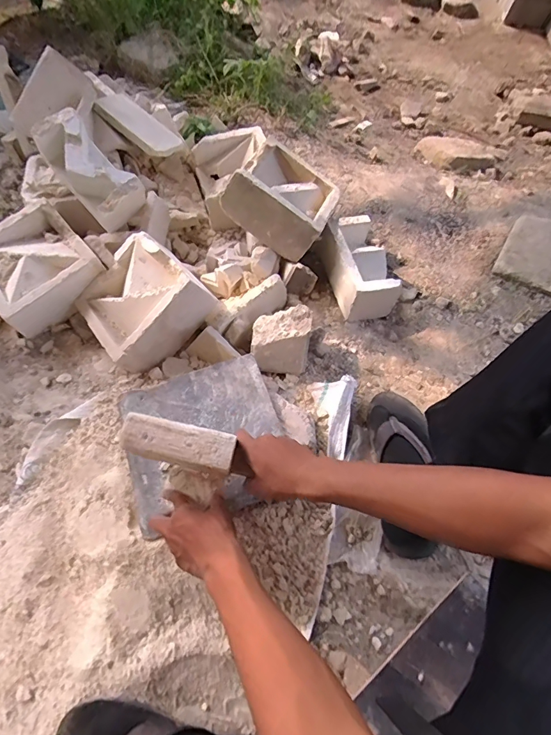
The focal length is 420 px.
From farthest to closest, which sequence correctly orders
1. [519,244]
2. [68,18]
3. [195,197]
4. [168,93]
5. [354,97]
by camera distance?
[354,97]
[68,18]
[168,93]
[195,197]
[519,244]

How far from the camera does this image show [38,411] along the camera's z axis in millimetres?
746

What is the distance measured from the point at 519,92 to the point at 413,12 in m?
0.71

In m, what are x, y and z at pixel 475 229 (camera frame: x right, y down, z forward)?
(0.488, -0.335, 1.022)

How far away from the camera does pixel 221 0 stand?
153.9 cm

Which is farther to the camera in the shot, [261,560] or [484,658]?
[261,560]

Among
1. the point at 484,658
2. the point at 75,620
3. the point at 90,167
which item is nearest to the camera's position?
the point at 484,658

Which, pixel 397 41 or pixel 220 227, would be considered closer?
pixel 220 227

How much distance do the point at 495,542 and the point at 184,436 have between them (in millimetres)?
354

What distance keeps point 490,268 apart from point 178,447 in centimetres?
78.4

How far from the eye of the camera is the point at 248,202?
0.82 m

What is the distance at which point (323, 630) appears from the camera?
0.60m

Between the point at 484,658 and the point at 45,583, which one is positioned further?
the point at 45,583

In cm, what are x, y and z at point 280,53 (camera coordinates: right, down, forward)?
(2.3, -132.5, 177.0)

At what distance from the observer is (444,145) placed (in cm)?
140.7

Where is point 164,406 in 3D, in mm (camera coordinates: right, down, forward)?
(-186, 65, 702)

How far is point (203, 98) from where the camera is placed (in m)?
1.22

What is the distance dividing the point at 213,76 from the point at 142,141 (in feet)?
1.56

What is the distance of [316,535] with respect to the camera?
648 mm

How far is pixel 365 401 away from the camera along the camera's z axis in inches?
31.02

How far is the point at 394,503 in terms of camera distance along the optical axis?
1.383 feet

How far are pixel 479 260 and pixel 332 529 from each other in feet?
2.26

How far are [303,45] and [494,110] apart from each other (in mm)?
822
